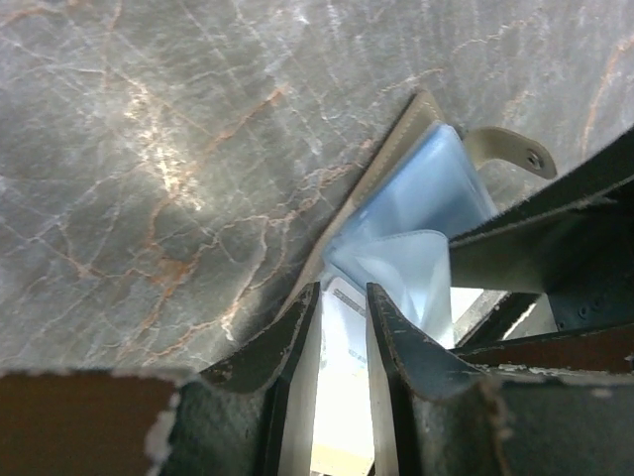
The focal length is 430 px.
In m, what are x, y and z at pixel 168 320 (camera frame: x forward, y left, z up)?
(0.139, 0.046, -0.026)

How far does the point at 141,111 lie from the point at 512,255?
13.9cm

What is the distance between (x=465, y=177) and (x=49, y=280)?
153mm

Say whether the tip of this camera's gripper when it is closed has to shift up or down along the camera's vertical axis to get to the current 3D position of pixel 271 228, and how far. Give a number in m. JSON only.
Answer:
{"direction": "up", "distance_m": 0.022}

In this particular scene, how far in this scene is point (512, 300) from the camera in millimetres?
305

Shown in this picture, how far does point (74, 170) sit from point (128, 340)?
5.2cm

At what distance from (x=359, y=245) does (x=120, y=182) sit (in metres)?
0.09

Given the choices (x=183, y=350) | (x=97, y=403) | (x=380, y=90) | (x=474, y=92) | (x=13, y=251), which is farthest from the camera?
(x=474, y=92)

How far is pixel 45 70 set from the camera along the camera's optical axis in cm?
10.4

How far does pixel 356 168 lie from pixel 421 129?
4.0cm

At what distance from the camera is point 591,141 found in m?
0.30

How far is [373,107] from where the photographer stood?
0.17 meters

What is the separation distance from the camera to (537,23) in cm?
21.9

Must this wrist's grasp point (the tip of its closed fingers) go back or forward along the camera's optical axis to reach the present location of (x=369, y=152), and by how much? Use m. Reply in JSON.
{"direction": "forward", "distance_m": 0.022}

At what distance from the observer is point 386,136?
17.5 cm

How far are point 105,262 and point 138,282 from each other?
0.01m

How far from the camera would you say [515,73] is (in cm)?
21.9

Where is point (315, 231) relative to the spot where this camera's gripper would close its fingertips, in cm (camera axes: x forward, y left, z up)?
(1.6, 1.0, 2.1)

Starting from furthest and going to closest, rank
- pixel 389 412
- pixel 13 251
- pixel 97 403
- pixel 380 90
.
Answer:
1. pixel 380 90
2. pixel 13 251
3. pixel 389 412
4. pixel 97 403

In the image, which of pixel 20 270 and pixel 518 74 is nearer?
pixel 20 270

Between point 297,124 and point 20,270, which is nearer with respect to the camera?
point 20,270

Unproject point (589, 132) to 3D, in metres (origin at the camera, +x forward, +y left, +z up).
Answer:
(0.293, -0.196, 0.076)

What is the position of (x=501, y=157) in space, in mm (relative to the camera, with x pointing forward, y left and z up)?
(220, -98, 43)

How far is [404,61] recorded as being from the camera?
0.17 metres

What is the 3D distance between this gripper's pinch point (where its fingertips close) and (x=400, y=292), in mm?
32

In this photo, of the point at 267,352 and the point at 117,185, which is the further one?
the point at 117,185

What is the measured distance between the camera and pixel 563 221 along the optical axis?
147 millimetres
